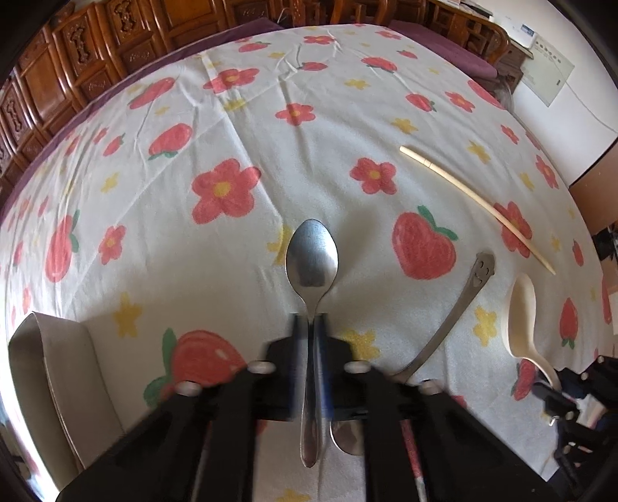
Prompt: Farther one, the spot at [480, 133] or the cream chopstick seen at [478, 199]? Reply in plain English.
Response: In terms of distance to the camera, between the spot at [480, 133] and the cream chopstick seen at [478, 199] the larger belongs to the spot at [480, 133].

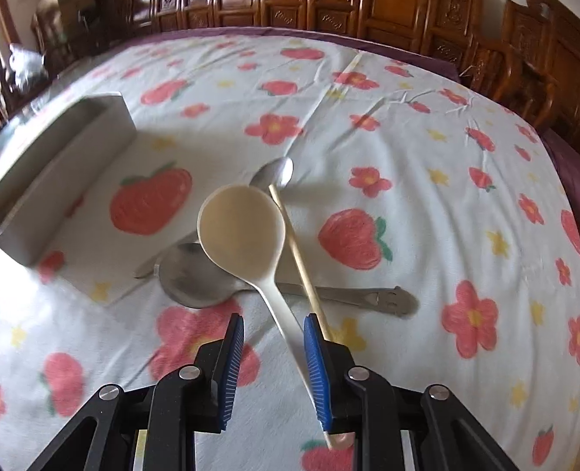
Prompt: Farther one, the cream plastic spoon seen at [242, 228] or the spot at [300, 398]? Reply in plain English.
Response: In terms of distance to the camera, between the cream plastic spoon seen at [242, 228] and the spot at [300, 398] the larger belongs to the cream plastic spoon seen at [242, 228].

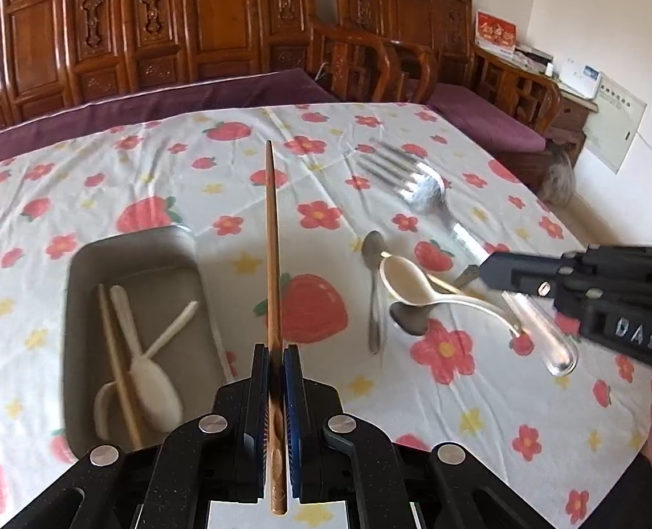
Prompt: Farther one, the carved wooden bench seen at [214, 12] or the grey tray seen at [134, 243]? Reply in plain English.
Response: In terms of distance to the camera, between the carved wooden bench seen at [214, 12] and the grey tray seen at [134, 243] the larger belongs to the carved wooden bench.

